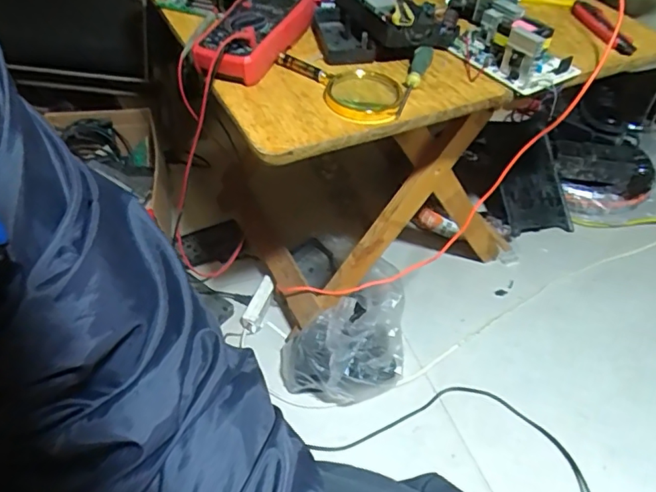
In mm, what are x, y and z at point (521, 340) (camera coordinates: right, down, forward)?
(383, 187, 1022)

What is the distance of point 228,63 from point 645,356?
950 millimetres

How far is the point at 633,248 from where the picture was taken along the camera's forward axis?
3.889ft

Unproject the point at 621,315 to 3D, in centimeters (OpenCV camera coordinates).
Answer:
(60.7, 14.3, 106.9)

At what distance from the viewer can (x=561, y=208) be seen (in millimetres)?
1226

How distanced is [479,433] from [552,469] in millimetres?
123

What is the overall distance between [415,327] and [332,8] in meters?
0.61

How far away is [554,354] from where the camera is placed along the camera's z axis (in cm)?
99.8

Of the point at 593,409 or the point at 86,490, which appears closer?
the point at 86,490

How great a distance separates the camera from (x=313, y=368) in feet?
2.87

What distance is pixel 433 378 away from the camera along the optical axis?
97.0cm

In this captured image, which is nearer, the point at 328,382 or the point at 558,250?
the point at 328,382

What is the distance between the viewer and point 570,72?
0.65 meters

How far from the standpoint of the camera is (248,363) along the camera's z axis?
34.8cm

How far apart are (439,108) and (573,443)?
0.65 meters

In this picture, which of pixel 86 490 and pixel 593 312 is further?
pixel 593 312

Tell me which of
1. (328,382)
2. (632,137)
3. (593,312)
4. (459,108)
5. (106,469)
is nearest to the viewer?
(106,469)

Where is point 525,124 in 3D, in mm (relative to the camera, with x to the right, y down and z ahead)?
(472, -289, 1235)

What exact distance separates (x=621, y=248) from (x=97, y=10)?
1.27m

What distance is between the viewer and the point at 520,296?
109.7 cm

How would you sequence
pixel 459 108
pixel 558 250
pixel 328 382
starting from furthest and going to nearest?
pixel 558 250
pixel 328 382
pixel 459 108

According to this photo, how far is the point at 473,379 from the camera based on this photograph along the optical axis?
96.9 cm

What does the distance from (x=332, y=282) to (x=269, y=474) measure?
2.105 ft
